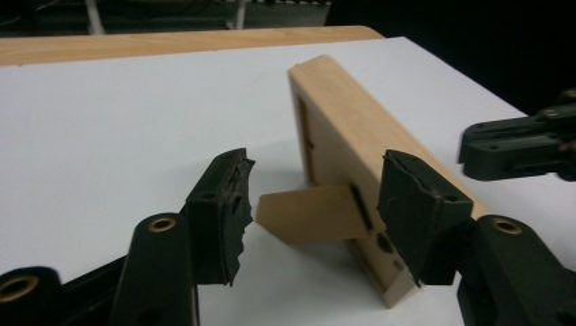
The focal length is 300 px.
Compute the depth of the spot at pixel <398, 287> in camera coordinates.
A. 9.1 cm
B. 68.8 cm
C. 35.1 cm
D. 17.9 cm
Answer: D. 17.9 cm
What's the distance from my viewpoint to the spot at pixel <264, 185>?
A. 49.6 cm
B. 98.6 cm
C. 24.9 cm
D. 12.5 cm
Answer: C. 24.9 cm
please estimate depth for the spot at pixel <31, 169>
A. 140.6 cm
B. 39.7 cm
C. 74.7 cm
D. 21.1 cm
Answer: D. 21.1 cm
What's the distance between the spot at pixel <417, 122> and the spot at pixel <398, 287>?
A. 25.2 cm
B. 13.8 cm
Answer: A. 25.2 cm
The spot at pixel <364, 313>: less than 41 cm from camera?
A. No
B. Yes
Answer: B. Yes
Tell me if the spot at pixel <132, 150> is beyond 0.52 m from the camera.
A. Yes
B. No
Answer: B. No
